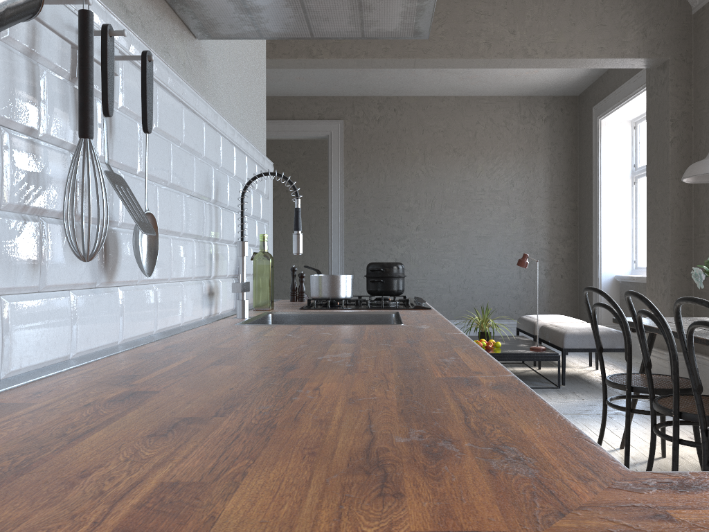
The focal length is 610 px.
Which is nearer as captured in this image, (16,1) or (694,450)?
(16,1)

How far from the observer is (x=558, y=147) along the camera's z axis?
27.0 feet

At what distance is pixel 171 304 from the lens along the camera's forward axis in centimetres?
153

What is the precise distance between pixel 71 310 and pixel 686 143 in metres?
5.29

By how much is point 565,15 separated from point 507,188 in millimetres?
3229

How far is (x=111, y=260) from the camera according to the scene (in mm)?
1194

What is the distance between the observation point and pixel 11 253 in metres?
0.87

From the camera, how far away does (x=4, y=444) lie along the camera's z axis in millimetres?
560

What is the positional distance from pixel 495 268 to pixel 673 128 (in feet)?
11.2

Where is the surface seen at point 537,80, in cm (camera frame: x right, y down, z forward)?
(193, -228, 756)

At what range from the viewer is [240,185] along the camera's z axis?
2.30m

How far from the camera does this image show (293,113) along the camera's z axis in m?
8.24

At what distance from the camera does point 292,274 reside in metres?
2.79

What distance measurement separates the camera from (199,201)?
177cm

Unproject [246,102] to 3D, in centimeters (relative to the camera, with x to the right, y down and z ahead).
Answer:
(-57, -69, 259)

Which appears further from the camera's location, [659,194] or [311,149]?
[311,149]

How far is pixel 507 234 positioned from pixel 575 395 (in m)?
3.72

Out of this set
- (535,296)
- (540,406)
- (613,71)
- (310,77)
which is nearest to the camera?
(540,406)

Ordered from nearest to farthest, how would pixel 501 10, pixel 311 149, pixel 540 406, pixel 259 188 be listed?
pixel 540 406 < pixel 259 188 < pixel 501 10 < pixel 311 149

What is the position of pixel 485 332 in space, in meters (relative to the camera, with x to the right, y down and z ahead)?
(0.94, 0.60, 5.48)

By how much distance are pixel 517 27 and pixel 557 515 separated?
17.6 ft

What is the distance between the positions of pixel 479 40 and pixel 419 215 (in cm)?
330

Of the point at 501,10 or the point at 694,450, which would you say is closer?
the point at 694,450
